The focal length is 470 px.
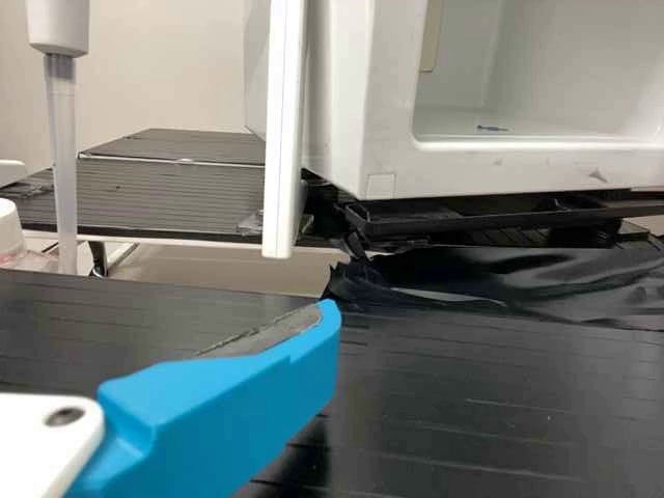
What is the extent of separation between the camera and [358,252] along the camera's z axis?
1.133 feet

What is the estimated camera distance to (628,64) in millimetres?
424

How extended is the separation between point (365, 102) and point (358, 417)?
0.171 meters

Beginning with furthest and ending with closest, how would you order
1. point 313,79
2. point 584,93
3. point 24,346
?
point 584,93 > point 313,79 > point 24,346

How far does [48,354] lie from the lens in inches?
8.68

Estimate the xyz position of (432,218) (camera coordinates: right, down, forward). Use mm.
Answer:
(70, -21, 326)

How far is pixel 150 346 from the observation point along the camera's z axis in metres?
0.231

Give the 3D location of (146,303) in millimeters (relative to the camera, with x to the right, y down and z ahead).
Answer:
(-106, 32, 268)

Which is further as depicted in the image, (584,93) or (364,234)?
(584,93)

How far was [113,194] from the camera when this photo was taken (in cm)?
46.4

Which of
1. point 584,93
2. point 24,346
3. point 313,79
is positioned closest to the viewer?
point 24,346

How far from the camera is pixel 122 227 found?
0.379 metres

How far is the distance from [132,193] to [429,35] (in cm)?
39.2

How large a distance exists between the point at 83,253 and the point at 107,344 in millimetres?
163

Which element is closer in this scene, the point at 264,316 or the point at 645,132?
the point at 264,316

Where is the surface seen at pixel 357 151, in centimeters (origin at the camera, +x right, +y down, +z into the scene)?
(1.6, -5.8, 28.3)

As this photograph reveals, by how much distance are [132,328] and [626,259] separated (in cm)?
35.2

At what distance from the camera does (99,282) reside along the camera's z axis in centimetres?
28.8

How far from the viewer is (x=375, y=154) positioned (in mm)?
282

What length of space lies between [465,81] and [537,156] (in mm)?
296

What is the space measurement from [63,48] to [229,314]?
0.184 meters

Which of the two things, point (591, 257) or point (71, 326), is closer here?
point (71, 326)

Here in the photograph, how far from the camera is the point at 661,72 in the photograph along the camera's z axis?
407mm
